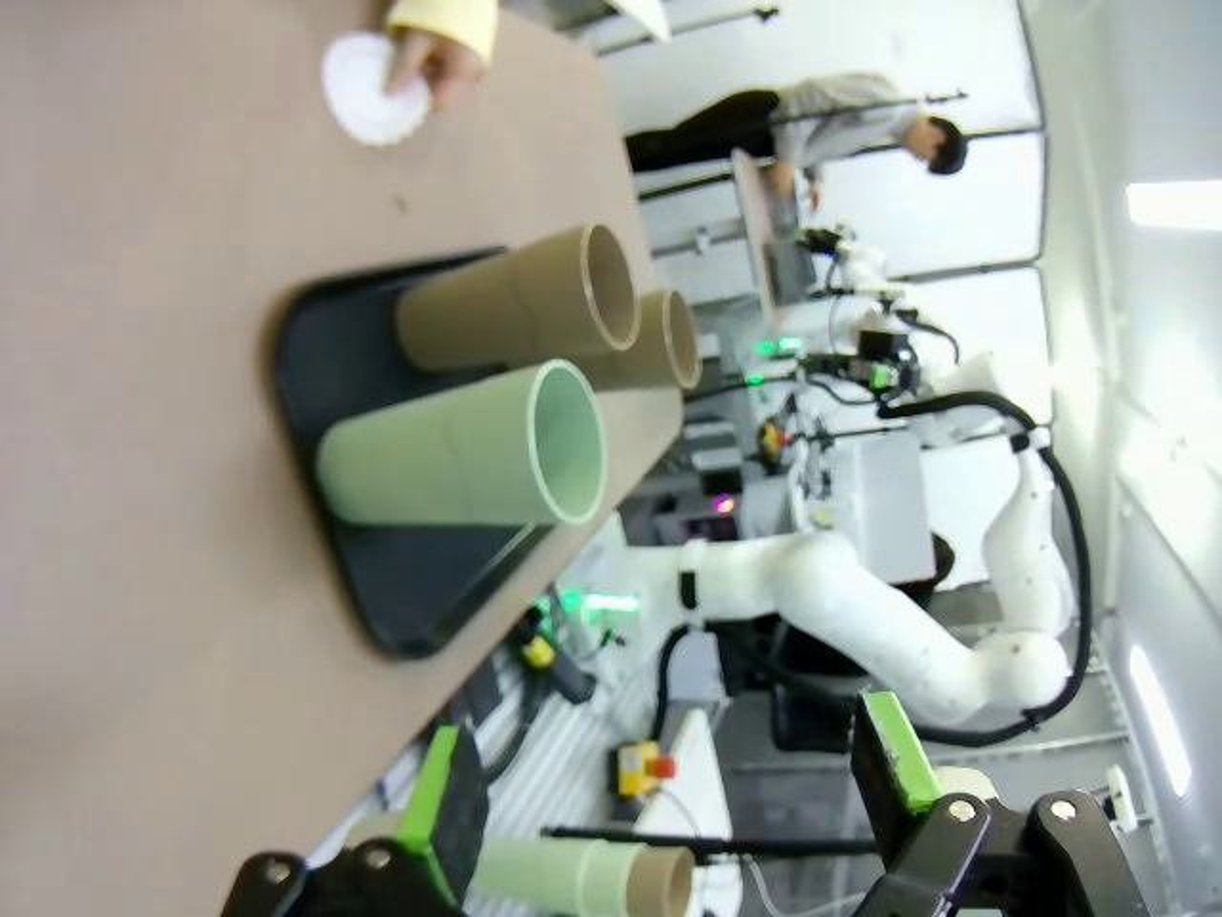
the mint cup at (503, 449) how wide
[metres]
0.072 metres
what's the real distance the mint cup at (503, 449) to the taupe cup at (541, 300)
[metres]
0.129 metres
